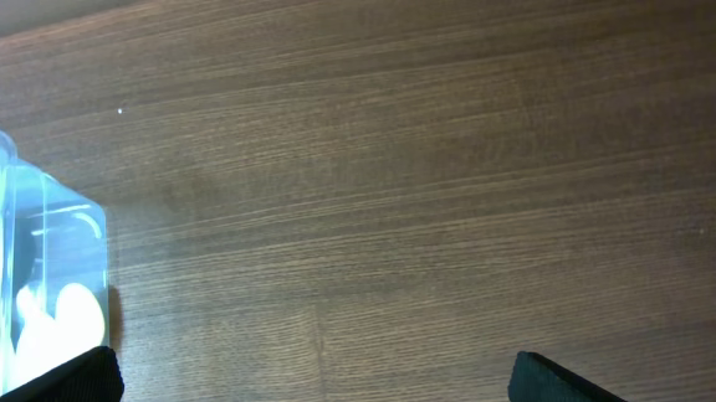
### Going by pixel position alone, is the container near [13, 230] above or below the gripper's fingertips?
above

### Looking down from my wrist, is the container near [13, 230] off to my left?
yes

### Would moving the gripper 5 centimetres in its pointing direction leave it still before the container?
yes

